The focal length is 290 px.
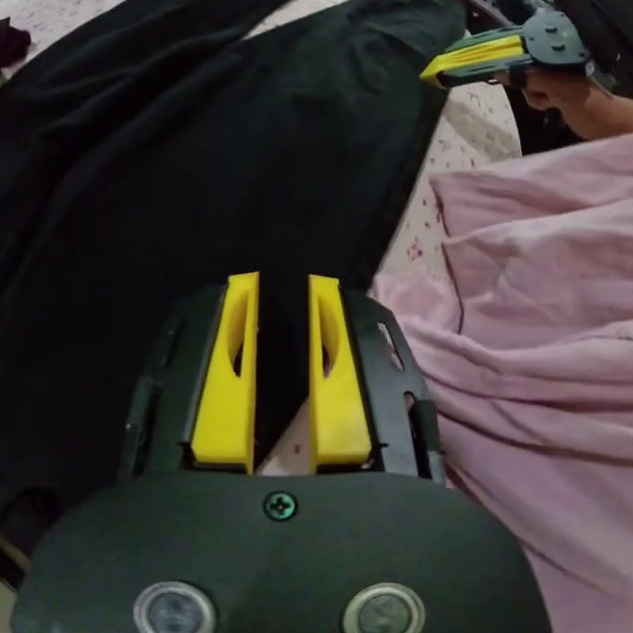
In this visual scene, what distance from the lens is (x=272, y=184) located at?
0.254 meters

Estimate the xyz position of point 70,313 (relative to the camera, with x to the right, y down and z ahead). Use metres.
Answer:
(-0.198, 0.003, 0.185)

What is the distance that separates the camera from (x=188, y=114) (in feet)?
0.762

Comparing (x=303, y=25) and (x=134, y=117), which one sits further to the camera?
(x=303, y=25)

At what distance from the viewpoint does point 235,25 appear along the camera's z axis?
27.1 cm

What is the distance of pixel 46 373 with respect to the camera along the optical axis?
0.562ft

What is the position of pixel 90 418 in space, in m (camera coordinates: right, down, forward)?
(-0.177, 0.088, 0.184)

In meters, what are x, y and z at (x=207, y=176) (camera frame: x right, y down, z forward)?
(-0.099, -0.128, 0.236)

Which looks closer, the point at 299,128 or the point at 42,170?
the point at 42,170

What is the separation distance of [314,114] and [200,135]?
5.11 inches

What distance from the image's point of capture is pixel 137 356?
20.3cm

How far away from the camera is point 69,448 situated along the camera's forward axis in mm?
173

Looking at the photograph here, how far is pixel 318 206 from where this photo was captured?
265 mm

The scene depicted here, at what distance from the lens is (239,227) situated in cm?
24.1

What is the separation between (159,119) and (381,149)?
247 mm

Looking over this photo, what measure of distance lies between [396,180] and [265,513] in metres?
0.328

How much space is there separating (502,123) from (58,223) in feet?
2.213

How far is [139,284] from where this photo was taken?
20.9cm

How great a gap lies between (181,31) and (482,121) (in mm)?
493

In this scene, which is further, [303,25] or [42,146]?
[303,25]

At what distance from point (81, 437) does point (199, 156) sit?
0.273 m
